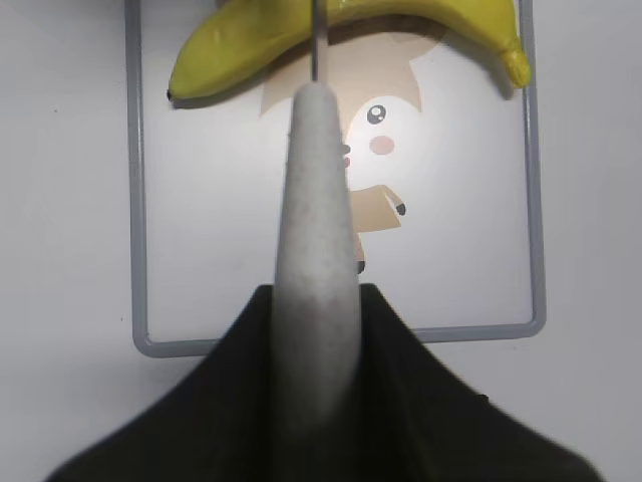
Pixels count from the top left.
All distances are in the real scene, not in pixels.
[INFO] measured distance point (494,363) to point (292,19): 20.9 centimeters
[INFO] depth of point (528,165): 27.1 centimeters
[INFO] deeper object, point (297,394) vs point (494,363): point (494,363)
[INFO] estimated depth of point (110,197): 26.5 centimeters
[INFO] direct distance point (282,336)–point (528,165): 22.3 centimeters
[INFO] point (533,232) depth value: 27.1 centimeters
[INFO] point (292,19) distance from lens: 23.5 centimeters
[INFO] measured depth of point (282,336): 9.2 centimeters
